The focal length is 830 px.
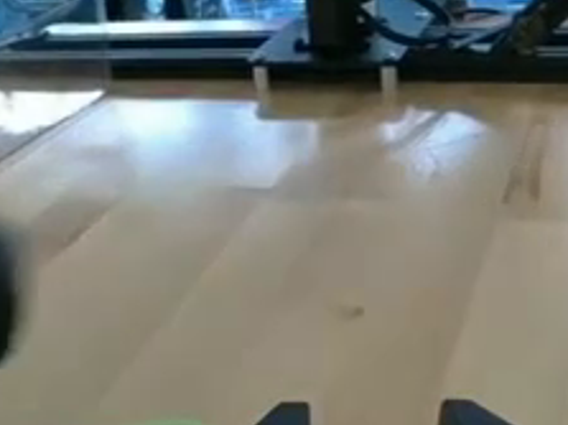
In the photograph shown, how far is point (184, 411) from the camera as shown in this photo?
0.35 metres

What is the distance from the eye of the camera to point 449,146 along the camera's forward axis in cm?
56.1

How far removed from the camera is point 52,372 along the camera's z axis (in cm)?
38.0

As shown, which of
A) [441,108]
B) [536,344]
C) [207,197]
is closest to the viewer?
[536,344]

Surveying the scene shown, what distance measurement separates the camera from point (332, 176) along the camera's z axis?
1.757ft

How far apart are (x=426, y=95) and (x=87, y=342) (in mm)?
357

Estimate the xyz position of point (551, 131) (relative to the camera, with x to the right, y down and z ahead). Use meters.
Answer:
(0.181, -0.054, 0.566)

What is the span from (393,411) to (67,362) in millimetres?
157

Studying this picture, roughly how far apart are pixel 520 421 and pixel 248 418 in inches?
4.34

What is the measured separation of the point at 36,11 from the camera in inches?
32.72

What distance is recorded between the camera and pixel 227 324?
0.40 meters

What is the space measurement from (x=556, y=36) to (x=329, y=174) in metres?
0.25

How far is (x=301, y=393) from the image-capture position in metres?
0.35

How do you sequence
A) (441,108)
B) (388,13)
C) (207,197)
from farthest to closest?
(388,13), (441,108), (207,197)

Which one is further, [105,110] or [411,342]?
[105,110]

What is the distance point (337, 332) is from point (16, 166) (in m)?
0.33

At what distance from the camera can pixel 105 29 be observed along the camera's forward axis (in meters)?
0.83

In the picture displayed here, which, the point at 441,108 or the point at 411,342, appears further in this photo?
the point at 441,108

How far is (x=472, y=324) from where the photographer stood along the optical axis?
37.9cm

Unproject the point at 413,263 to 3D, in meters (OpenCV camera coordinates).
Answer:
(0.068, 0.027, 0.433)

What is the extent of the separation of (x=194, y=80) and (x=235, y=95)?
0.06 m

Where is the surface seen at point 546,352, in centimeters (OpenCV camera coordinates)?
(11.5, 6.2, 35.5)

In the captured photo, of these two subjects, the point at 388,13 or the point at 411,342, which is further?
the point at 388,13
